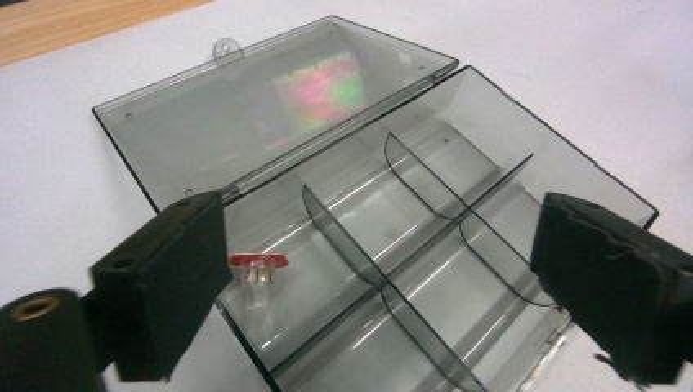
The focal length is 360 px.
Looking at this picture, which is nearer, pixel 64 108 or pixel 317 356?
pixel 317 356

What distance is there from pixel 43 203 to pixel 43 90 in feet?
0.268

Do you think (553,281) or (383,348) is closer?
(553,281)

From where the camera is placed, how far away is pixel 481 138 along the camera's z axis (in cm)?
22.5

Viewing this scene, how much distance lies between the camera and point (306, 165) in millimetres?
198

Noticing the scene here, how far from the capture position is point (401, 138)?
0.741 feet

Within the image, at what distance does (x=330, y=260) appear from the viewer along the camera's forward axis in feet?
0.592

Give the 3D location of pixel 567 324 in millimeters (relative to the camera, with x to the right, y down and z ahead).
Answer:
(114, 66, 181)

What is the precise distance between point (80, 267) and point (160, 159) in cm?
6.7

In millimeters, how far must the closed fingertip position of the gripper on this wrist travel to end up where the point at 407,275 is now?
77

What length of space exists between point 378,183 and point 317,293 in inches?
2.88

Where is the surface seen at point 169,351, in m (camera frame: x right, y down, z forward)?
(-0.034, 0.030, 0.068)

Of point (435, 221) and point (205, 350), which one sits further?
point (435, 221)

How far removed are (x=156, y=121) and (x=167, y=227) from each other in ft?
0.540

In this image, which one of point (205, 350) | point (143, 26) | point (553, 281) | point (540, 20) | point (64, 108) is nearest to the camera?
point (553, 281)

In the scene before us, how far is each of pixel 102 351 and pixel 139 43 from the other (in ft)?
0.813

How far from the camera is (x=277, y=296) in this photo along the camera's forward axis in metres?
0.170

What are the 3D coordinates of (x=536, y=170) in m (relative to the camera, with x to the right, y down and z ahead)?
(0.111, -0.015, 0.207)

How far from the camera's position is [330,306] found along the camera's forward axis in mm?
168

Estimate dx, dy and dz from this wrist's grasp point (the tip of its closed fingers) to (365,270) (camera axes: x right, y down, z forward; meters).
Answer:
(-0.001, 0.028, 0.059)

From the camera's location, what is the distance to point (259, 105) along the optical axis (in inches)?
8.93

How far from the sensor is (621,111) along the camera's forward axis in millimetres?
272

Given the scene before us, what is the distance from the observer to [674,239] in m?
0.217

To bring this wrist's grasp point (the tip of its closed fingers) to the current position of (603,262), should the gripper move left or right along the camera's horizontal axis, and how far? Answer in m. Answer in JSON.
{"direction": "right", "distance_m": 0.042}

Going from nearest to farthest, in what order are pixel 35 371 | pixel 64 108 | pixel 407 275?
pixel 35 371 → pixel 407 275 → pixel 64 108

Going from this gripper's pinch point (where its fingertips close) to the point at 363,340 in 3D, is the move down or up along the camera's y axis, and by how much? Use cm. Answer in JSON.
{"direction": "down", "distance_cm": 6.0}

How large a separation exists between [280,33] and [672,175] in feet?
0.976
